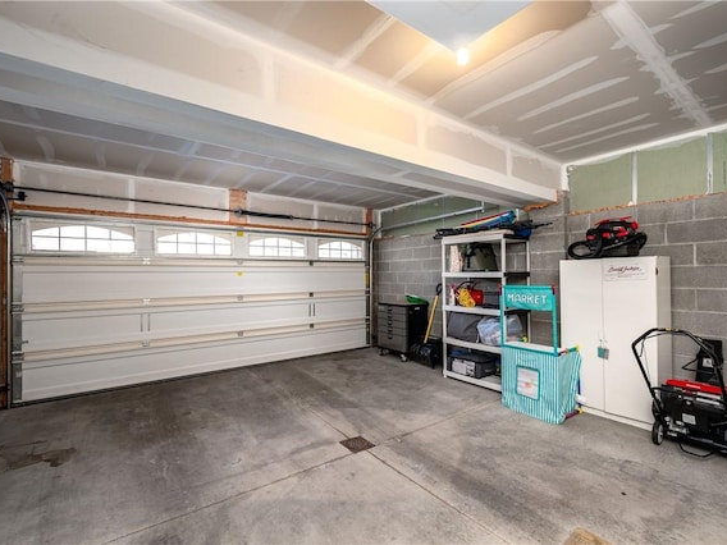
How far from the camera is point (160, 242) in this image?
4563 mm

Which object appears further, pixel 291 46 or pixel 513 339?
pixel 513 339

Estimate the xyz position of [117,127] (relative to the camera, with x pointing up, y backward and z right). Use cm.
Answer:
(127, -285, -216)

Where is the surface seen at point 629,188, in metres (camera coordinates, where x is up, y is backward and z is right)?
(0.86, -3.54, 2.73)

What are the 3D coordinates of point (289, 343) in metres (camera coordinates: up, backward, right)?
(-1.23, -5.72, -1.28)

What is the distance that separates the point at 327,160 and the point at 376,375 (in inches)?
126

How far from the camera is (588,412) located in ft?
11.4

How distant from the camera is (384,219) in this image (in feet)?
21.9

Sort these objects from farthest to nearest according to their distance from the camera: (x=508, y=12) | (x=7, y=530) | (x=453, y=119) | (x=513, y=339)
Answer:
(x=513, y=339) → (x=453, y=119) → (x=7, y=530) → (x=508, y=12)

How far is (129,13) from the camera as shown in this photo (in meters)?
1.50

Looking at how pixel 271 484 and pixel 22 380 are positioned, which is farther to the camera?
pixel 22 380

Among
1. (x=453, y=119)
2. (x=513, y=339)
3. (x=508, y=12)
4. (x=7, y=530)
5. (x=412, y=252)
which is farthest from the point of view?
(x=412, y=252)

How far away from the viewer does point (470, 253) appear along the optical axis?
4644 millimetres

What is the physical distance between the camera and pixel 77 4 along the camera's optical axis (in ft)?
4.55

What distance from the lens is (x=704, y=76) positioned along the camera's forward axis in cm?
227

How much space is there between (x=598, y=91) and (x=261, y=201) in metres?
4.47

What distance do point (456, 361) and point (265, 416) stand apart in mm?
2564

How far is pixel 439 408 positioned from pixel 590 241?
2.28m

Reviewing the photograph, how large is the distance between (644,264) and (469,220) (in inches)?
92.6

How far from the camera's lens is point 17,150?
337cm

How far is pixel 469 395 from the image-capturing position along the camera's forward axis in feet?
13.0

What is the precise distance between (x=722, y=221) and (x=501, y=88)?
7.90 ft

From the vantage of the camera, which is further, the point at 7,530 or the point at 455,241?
the point at 455,241
